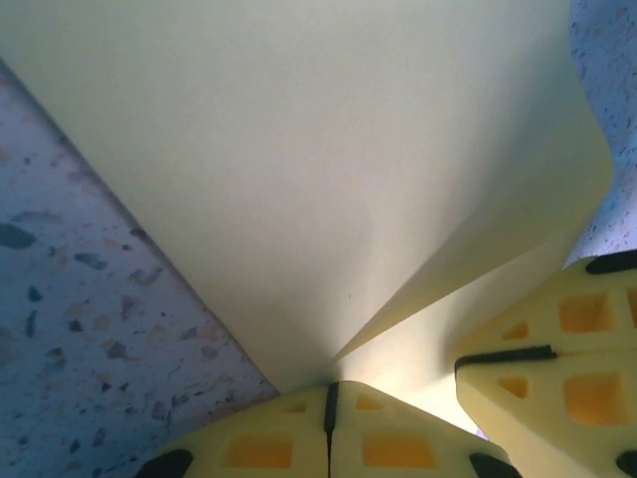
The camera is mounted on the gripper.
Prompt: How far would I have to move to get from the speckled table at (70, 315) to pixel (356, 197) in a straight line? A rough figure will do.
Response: Approximately 5 cm.

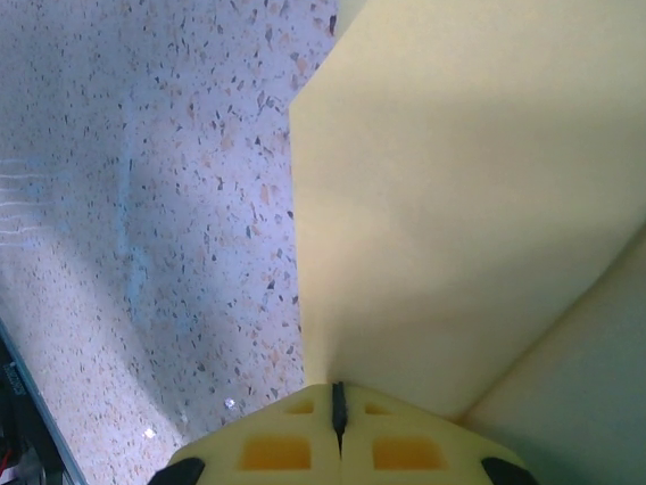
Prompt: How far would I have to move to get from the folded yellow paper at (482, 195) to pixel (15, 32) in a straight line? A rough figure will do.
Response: Approximately 29 cm.

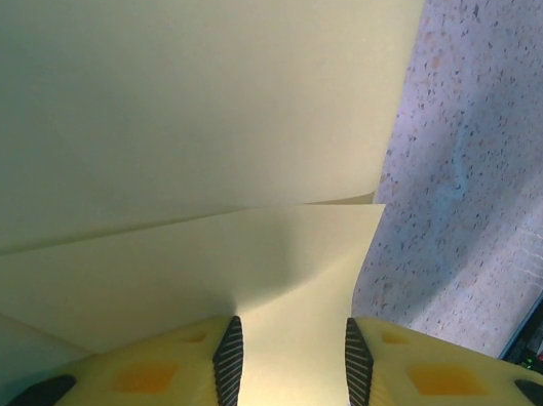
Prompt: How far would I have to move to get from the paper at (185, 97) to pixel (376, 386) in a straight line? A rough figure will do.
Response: Approximately 6 cm.

